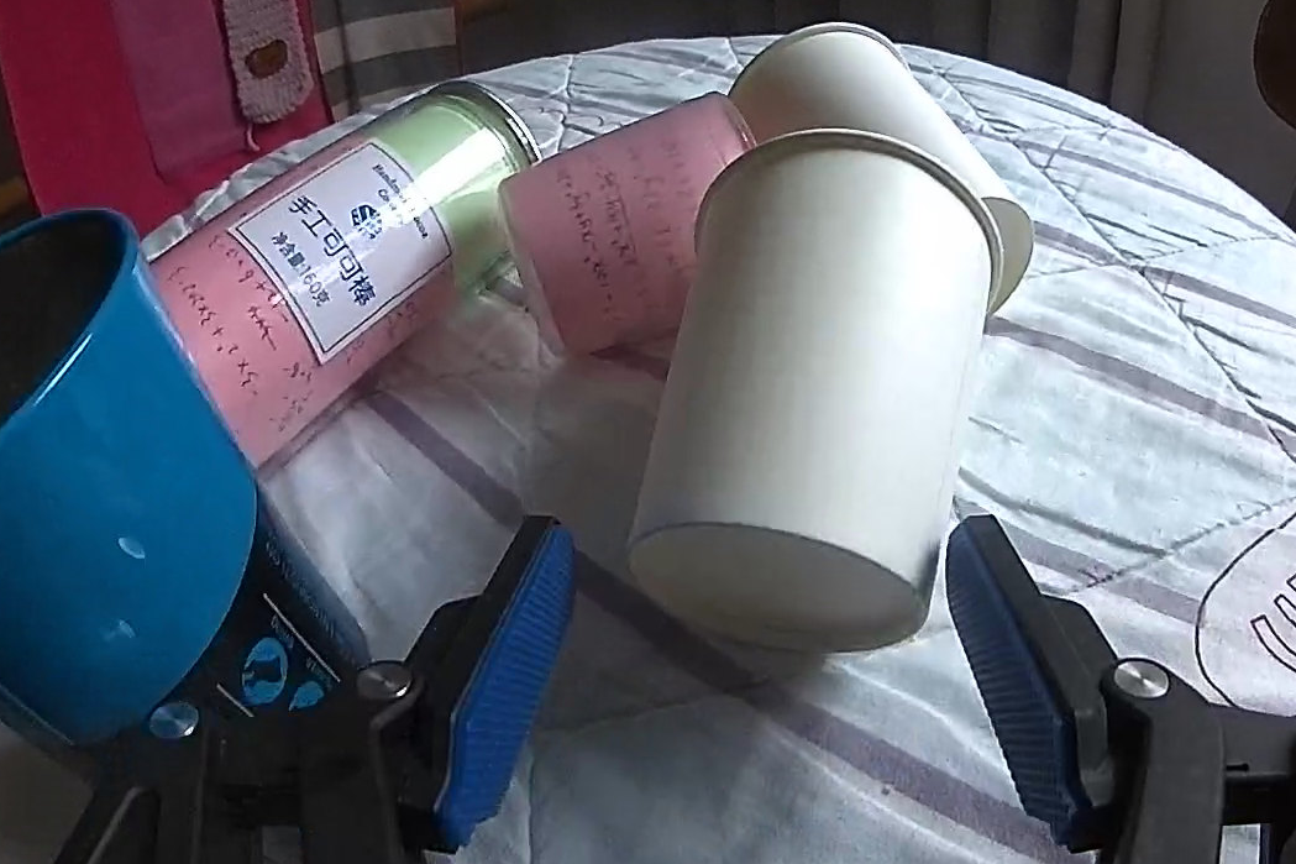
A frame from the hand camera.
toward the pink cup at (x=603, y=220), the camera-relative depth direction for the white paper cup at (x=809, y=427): farther
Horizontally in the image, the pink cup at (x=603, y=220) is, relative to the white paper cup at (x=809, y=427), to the left.
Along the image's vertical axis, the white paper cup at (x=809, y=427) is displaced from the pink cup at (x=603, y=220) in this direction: down.
